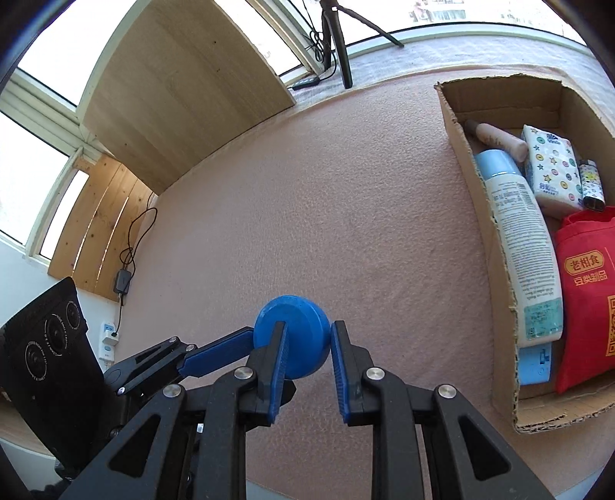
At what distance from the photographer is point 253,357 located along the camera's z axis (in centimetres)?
8.9

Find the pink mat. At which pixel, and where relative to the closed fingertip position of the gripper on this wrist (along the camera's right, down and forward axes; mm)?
(346,215), offset (35, -86, 97)

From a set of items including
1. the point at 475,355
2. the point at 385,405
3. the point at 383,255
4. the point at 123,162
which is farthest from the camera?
the point at 123,162

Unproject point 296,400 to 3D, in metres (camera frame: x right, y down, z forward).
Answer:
(-0.012, 0.117, 0.185)

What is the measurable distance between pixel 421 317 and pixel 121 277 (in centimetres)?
71.5

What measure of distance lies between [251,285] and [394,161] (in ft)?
0.672

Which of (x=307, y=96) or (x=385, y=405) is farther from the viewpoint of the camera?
(x=307, y=96)

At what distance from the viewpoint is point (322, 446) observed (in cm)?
15.7

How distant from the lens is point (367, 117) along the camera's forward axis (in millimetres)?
262

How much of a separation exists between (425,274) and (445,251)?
25 mm

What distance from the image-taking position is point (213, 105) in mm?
383

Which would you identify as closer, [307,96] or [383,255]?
[383,255]

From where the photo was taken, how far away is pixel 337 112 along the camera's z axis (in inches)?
11.72

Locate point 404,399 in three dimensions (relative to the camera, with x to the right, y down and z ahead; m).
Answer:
(0.030, 0.042, 0.062)

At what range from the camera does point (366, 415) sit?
6.3 cm

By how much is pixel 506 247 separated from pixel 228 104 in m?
0.509

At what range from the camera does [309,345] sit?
0.396ft

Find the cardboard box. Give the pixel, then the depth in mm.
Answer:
[496,246], 99 mm

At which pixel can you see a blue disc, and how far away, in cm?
(296, 339), 12.4 cm

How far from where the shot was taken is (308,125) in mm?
322
